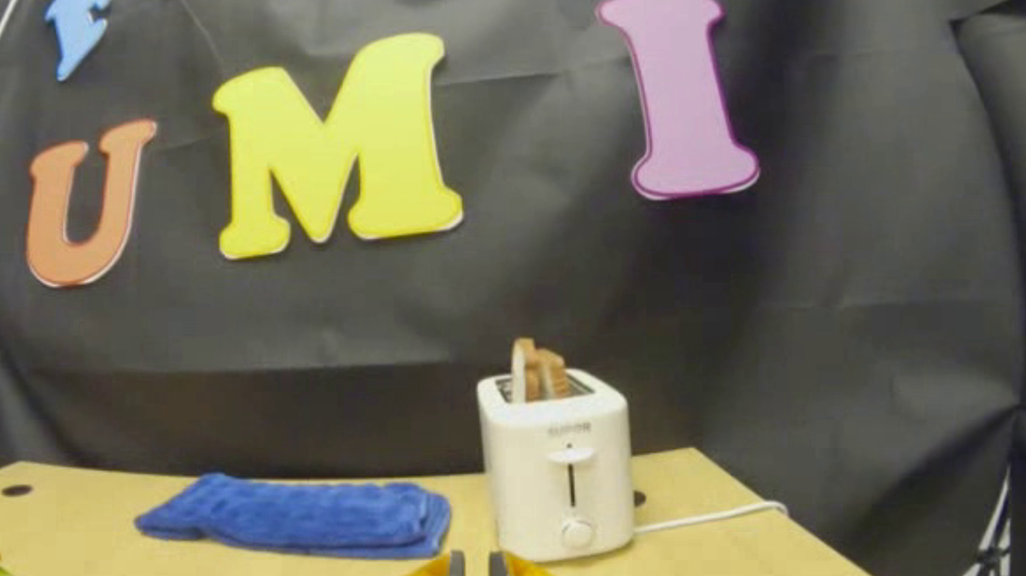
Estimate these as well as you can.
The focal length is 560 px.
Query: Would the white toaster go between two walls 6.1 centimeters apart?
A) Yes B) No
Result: B) No
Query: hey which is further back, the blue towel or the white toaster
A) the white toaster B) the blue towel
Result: B) the blue towel
